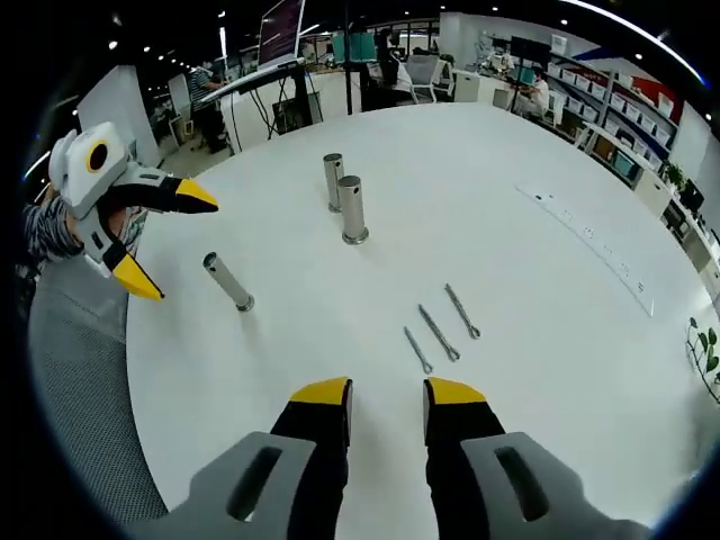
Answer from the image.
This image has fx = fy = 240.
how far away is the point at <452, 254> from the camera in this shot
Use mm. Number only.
217

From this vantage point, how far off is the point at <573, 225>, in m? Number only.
0.247

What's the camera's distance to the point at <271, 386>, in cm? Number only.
14.7

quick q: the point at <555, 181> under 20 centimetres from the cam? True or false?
False.

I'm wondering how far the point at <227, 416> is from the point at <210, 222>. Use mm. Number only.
253

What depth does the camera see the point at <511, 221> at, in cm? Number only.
24.7

